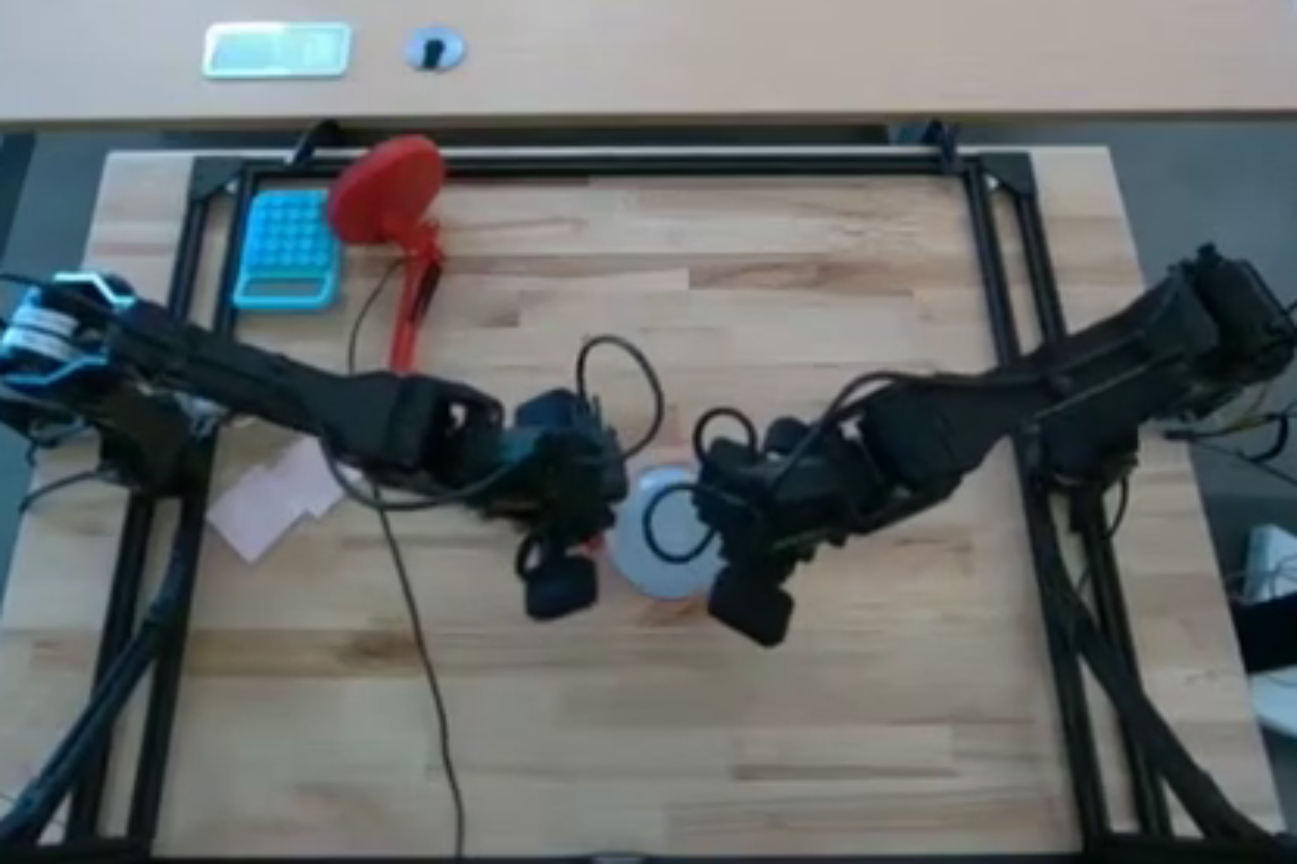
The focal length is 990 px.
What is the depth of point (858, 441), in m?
0.701
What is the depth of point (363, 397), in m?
0.682
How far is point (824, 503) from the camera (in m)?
0.659
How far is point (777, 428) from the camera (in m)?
0.826
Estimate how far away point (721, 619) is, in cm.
73.1
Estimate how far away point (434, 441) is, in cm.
69.5
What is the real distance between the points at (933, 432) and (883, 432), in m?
0.031
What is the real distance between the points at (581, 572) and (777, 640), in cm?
15.3
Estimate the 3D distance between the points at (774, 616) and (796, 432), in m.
0.160
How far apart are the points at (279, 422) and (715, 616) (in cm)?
34.3
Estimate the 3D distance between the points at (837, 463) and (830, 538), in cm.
9.2
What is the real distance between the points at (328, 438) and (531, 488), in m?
0.141
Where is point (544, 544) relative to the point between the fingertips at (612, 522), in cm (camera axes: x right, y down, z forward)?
-5.7, -0.1, -8.3
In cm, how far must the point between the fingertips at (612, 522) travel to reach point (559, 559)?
11.5
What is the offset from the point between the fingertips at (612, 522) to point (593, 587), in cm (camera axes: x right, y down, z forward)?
-1.7, 2.6, -11.2
